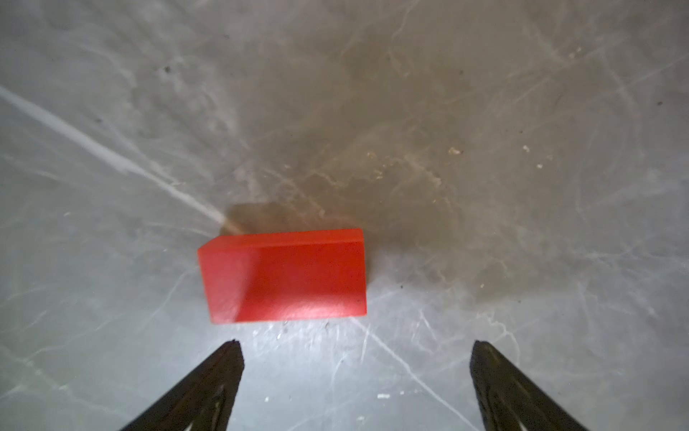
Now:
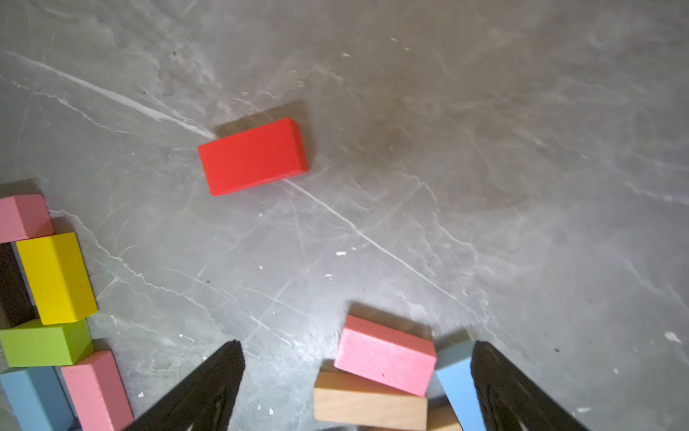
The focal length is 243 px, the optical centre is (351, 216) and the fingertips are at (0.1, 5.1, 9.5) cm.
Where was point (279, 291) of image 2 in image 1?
[289, 429]
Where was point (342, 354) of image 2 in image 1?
out of view
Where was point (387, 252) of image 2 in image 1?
[442, 402]
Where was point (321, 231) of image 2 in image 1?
[363, 368]
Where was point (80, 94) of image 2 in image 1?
out of view
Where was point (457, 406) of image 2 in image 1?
out of view
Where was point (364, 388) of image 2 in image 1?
out of view
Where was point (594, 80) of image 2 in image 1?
out of view
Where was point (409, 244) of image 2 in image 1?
[473, 396]
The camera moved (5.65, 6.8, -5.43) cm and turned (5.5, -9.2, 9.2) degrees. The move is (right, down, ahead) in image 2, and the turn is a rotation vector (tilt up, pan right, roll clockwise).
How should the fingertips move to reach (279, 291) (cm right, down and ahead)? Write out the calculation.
In image 1: (289, 429)
Lens distortion: small
Corrected for the turn = (289, 429) rotated by (-5.5, 9.2, -9.2) degrees = (364, 475)
Parallax in y = 475 - 291 = 184 px
Pixels from centre = 475 - 216 = 259 px
Depth = (focal length * move down - pixels from centre * move ahead) / parallax = (243 * 6.8 - 259 * (-5.43)) / 184 = (1652.4 - (-1406.37)) / 184 = 3058.77 / 184 = 16.6 cm
Right of the camera ≈ -4.9 cm
Down from the camera ≈ 4.8 cm
From the fingertips = (right, down, depth) - fingertips = (-4.9, 4.8, 16.6) - (0.1, 5.1, 9.5) = (-5.0, -0.3, 7.1) cm
Between the fingers? no
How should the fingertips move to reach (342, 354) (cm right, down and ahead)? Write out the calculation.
In image 1: out of view, so can't triangulate
Estimated depth ≈ 15.8 cm
Right of the camera ≈ -0.6 cm
Down from the camera ≈ 8.4 cm
From the fingertips = (right, down, depth) - fingertips = (-0.6, 8.4, 15.8) - (0.1, 5.1, 9.5) = (-0.7, 3.3, 6.3) cm
Between the fingers? no
